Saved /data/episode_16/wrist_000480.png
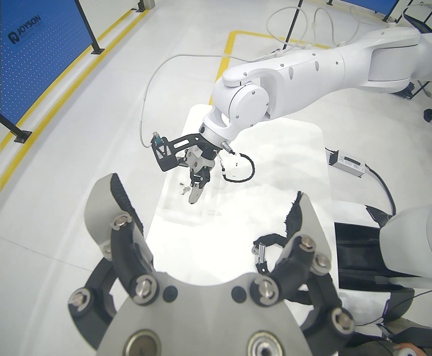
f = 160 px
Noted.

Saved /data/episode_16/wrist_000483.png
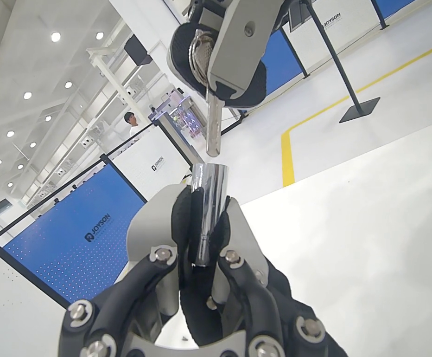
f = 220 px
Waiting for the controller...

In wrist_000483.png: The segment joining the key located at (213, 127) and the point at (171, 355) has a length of 99 millimetres.
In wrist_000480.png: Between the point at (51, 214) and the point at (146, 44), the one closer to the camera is the point at (51, 214).
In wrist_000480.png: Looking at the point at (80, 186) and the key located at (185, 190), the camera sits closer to the key located at (185, 190).
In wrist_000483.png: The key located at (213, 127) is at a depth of 118 millimetres.
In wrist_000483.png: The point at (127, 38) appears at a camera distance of 5097 millimetres.
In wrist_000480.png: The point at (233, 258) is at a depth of 481 millimetres.
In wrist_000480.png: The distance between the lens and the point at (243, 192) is 573 millimetres.
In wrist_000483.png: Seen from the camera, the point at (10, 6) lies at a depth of 3695 millimetres.
